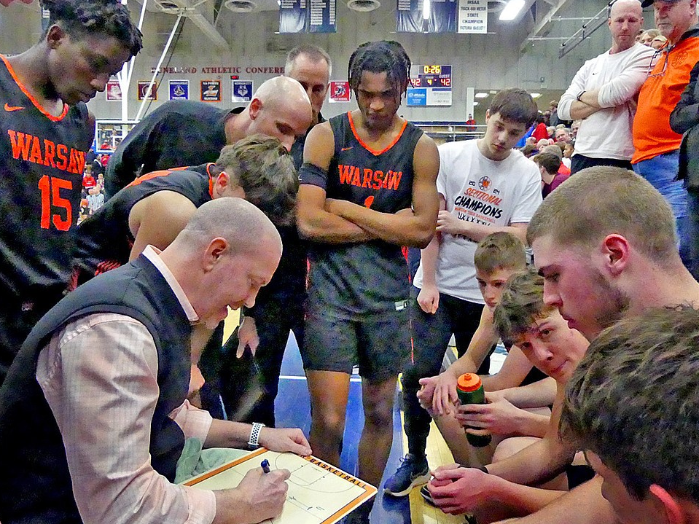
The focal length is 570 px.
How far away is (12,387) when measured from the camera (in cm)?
116

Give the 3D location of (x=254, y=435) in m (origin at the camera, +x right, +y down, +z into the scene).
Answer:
(-0.29, 0.53, 1.73)

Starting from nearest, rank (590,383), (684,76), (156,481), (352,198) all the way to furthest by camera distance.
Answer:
(590,383)
(156,481)
(352,198)
(684,76)

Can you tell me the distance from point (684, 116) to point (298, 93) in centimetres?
206

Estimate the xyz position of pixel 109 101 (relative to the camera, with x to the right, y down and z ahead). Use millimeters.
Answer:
(-6697, -4478, 15693)

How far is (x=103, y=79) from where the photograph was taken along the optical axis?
173 centimetres

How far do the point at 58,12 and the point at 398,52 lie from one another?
1.21 metres

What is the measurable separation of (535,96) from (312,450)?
15.3m

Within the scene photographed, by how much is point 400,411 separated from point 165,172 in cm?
235

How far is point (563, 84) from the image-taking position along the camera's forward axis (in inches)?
601

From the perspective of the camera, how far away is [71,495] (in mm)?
1187

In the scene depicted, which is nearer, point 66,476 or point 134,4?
point 66,476

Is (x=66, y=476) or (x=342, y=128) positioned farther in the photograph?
(x=342, y=128)

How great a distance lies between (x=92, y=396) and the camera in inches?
42.0

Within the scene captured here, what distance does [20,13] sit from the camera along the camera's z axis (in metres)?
14.3

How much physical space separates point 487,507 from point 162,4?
13.8m

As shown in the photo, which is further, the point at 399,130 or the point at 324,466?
the point at 399,130

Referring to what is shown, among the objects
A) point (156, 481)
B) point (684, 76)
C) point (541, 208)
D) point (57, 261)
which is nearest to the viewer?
point (156, 481)

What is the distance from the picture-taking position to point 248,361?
250cm

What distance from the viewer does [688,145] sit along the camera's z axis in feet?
9.49

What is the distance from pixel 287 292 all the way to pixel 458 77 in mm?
14090

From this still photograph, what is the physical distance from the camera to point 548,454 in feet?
5.64

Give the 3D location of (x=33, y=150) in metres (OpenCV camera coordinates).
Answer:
(-0.93, -0.33, 1.66)
